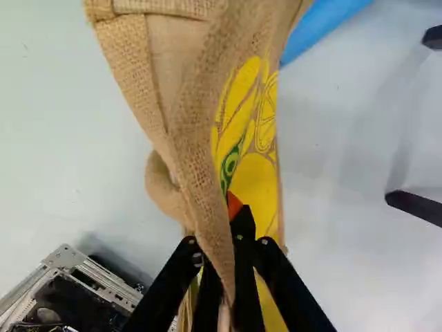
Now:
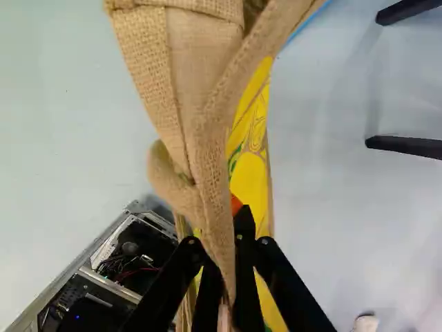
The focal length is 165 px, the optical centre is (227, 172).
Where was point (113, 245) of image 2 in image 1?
[29, 306]
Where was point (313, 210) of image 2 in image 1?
[308, 272]
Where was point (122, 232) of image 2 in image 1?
[40, 291]
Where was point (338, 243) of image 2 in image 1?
[332, 309]
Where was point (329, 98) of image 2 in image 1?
[348, 137]
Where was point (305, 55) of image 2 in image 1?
[323, 75]
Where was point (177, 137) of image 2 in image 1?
moved
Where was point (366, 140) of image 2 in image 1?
[386, 195]
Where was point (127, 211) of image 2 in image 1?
[44, 265]
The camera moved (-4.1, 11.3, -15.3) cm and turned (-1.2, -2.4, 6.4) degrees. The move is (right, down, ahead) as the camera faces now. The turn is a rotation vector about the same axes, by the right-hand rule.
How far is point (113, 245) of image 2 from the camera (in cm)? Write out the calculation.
Match in image 1: (29, 306)
Lens distortion: too large to triangulate
Estimated depth ≈ 52.7 cm
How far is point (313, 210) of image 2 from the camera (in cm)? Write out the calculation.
Match in image 1: (308, 272)
Lens distortion: small
Without the rotation = (308, 272) rotated by (1.2, 2.4, -6.4) degrees = (326, 259)
Parallax in y = 259 − 210 = 49 px
Pixels from centre = 259 − 172 = 87 px
Depth = (focal length × move down − pixels from centre × move ahead) / parallax = (165 × 11.3 − 87 × (-15.3)) / 49 = (1864.5 − (-1331.1)) / 49 = 3195.6 / 49 = 65.2 cm
